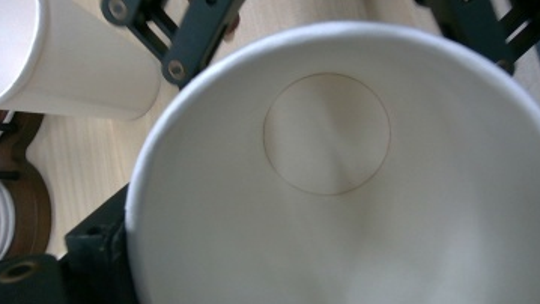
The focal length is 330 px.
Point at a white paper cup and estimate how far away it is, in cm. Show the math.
Pixel: (60, 68)
Endpoints: (63, 113), (70, 0)
Size in pixels = sqrt((70 - 63)^2 + (113 - 0)^2) = 113 px
Actual size: about 5.9 cm
Distance from the camera = focal length * actual size / size in pixels = 330 * 5.9 / 113 = 17.2 cm
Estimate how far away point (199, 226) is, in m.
0.081
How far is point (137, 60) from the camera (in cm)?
20.9
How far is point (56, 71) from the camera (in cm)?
15.7
